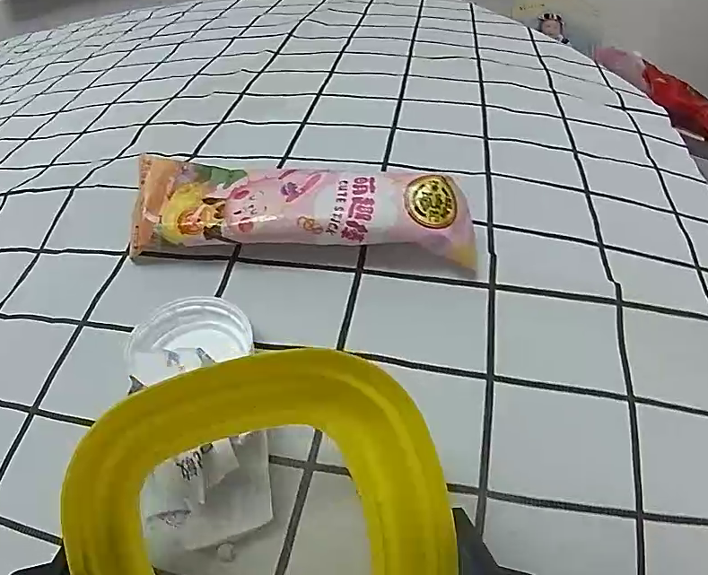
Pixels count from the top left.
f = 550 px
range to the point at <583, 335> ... 6.8in
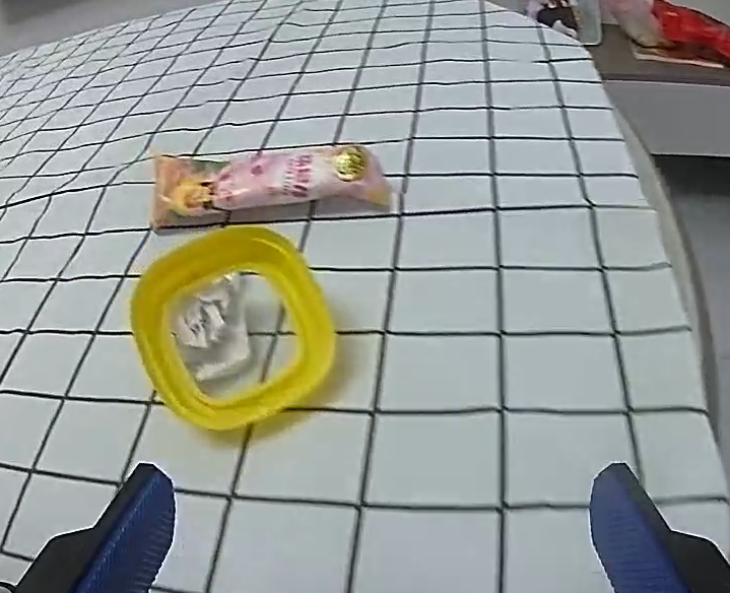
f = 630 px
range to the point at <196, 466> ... 8.6in
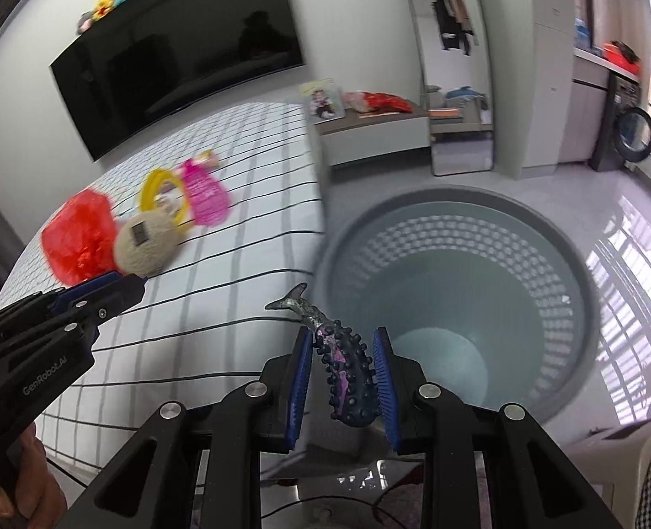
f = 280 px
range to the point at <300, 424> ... 2.9in
